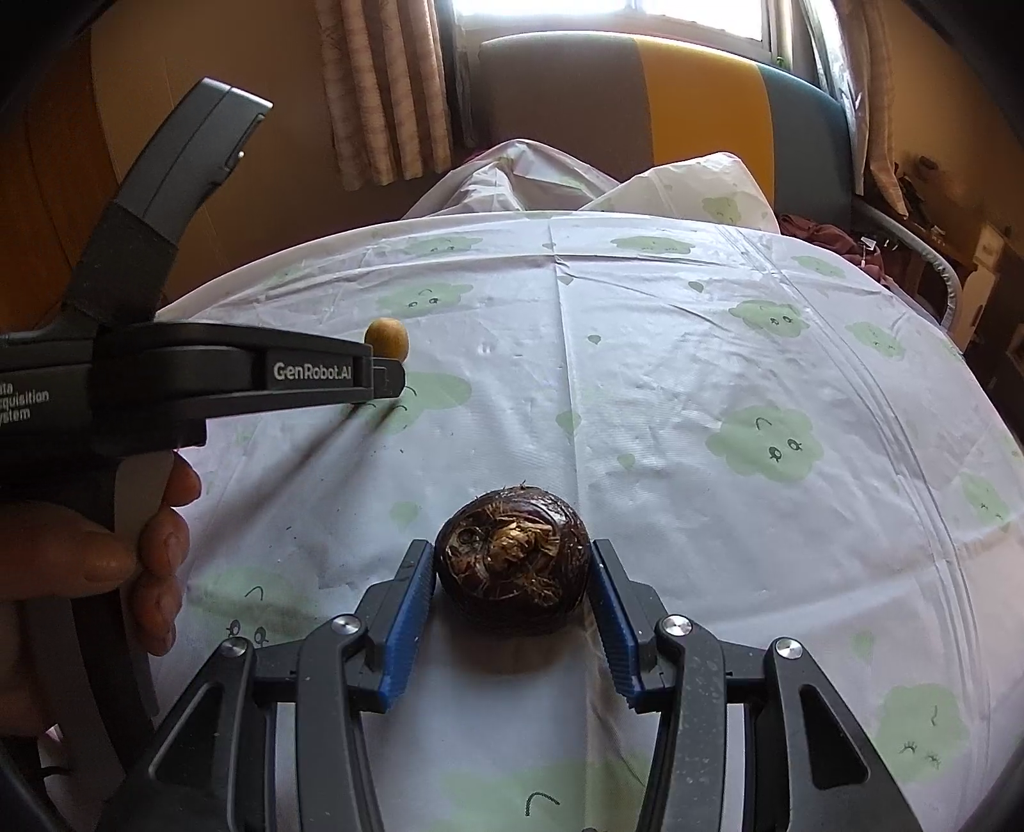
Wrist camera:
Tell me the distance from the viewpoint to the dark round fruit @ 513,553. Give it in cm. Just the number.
10.3
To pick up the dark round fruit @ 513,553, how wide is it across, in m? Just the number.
0.044
